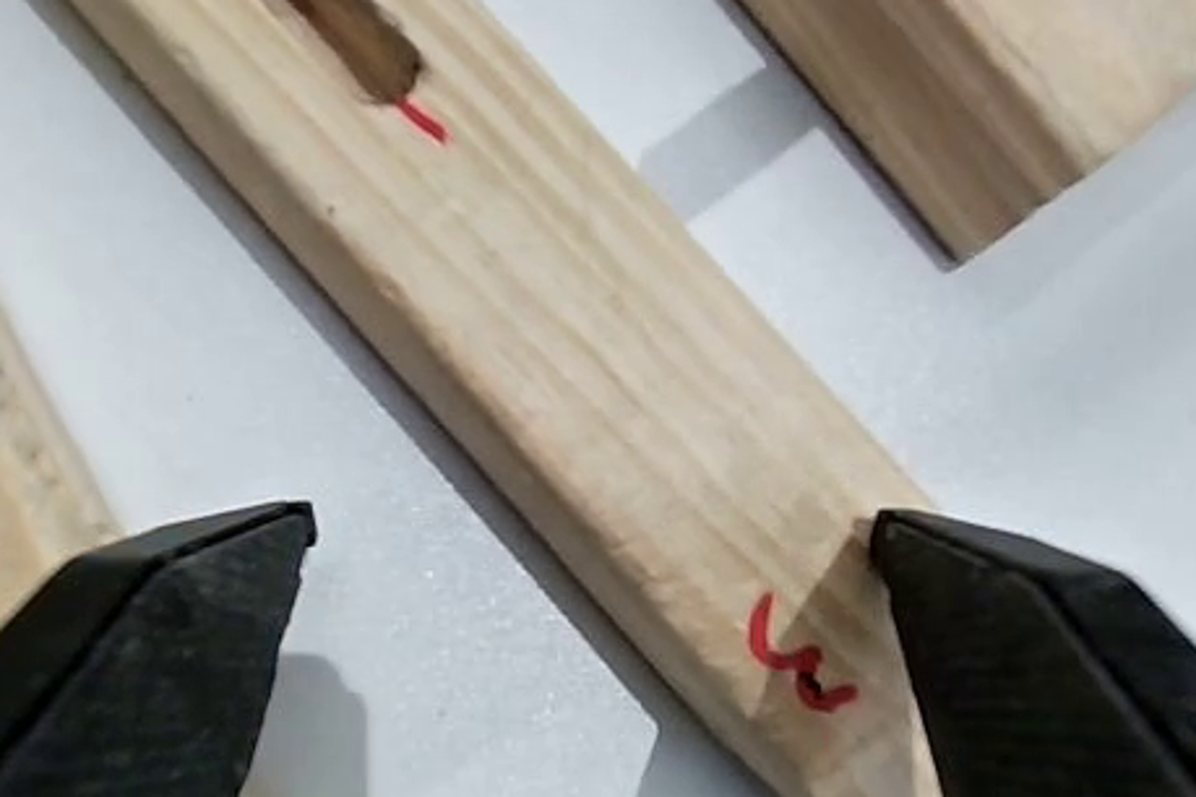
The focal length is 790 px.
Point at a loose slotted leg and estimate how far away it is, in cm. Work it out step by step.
Position in the image: (525, 303)
Endpoints: (444, 422), (675, 219)
Span in pixels = √((675 − 444)² + (422 − 219)²) = 308 px
Real span ≈ 4.4 cm
Depth = focal length × real span ÷ span in pixels = 790 × 4.4 ÷ 308 = 11.3 cm
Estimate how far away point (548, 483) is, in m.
0.102
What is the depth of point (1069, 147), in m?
0.113
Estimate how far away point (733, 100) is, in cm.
13.4
